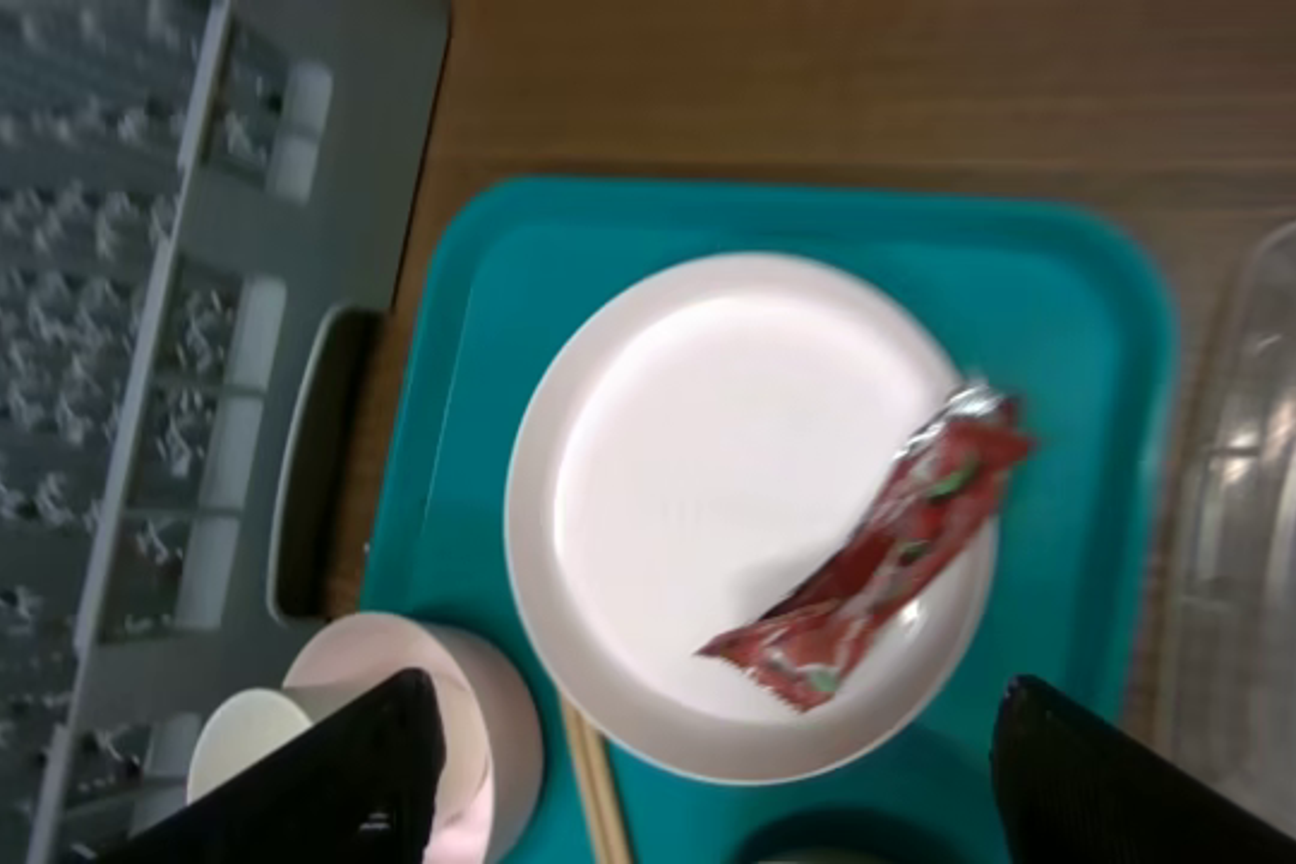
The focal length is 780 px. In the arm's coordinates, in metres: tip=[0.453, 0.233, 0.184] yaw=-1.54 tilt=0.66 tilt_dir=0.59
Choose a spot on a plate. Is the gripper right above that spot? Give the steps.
Plate: pixel (738, 392)
Going straight down, the gripper lands at: (912, 596)
Error right in the image ≈ -0.067 m
Error up in the image ≈ 0.072 m
Image right, in the arm's axes = (cos(yaw), sin(yaw)) = (cos(-1.54), sin(-1.54)) = (0.031, -1.000)
Image up, in the arm's axes = (-sin(yaw), cos(yaw)) = (1.000, 0.031)
Move = error right × image right + error up × image up = -0.067 × (0.031, -1.000) + 0.072 × (1.000, 0.031) = (0.070, 0.069) m
Goal = tip + move = (0.453, 0.233) + (0.070, 0.069) = (0.523, 0.302) m
Length of the move = √(0.070² + 0.069²) = 0.098 m
Lined up (within 0.02 m)? 0.098 ≥ 0.02, so no
